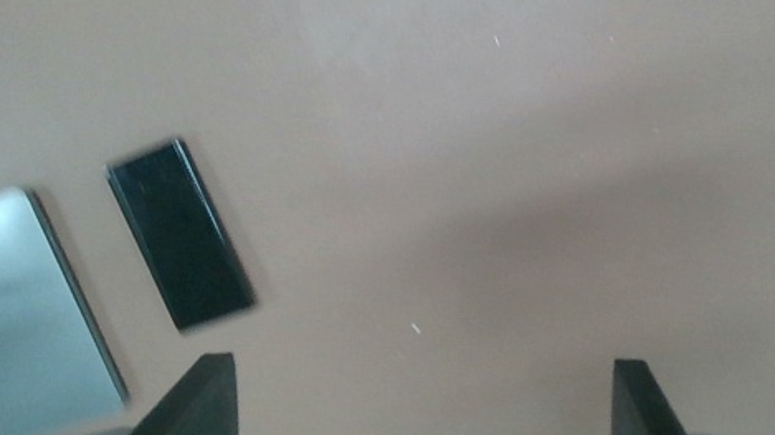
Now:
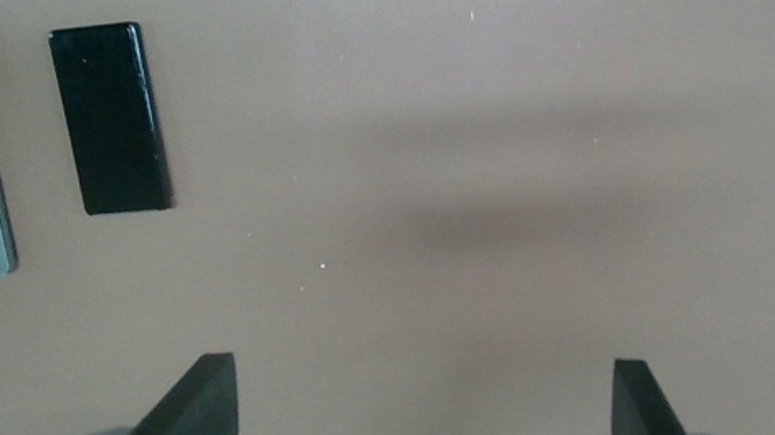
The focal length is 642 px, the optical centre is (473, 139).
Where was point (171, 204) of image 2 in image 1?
[253, 303]
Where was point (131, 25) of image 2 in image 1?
[175, 141]
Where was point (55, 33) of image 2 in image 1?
[110, 168]
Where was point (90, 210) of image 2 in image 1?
[181, 329]
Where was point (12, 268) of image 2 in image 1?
[125, 404]
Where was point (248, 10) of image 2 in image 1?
[280, 96]
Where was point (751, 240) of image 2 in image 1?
out of view
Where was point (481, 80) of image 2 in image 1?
[523, 101]
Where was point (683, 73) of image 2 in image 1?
[728, 37]
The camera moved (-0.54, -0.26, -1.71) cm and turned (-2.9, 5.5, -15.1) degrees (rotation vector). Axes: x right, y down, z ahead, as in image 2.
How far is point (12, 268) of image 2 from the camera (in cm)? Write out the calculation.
In image 1: (125, 404)
Lens distortion: small
Corrected for the turn = (125, 404) rotated by (2.9, -5.5, 15.1) degrees = (-9, 271)
Parallax in x = -9 − 12 = -21 px
Pixels from centre = -9 − 473 = -482 px
Depth = (focal length × move right − pixels from centre × move ahead) ÷ parallax = (642 × (-0.54) − (-482) × (-1.71)) ÷ (-21) = (-346.68 − 824.22) ÷ (-21) = -1170.9 ÷ (-21) = 55.8 cm
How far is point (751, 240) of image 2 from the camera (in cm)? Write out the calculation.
In image 1: out of view, so can't triangulate
Depth by eye ≈ 55.4 cm
